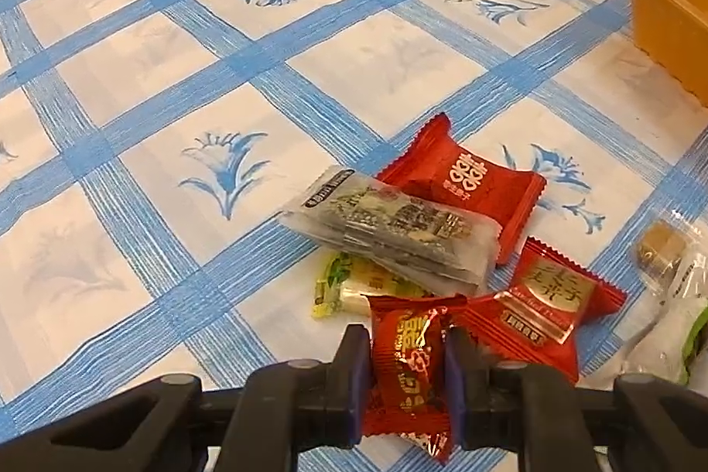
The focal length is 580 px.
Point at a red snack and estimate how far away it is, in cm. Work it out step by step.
Location: (407, 328)
Edge pixels: (411, 438), (417, 299)
Apparent size = sqrt((417 - 411)**2 + (438 - 299)**2) = 139 px
Actual size ~ 3.8 cm
Distance from the camera = focal length * actual size / apparent size = 580 * 3.8 / 139 = 15.9 cm
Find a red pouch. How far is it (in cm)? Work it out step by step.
Location: (437, 171)
Edge pixels: (410, 143), (525, 223)
Apparent size = sqrt((525 - 410)**2 + (223 - 143)**2) = 140 px
Actual size ~ 6.4 cm
Distance from the camera = focal length * actual size / apparent size = 580 * 6.4 / 140 = 26.5 cm
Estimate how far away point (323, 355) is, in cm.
22.5
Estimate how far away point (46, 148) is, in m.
0.28
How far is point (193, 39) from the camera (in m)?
0.35
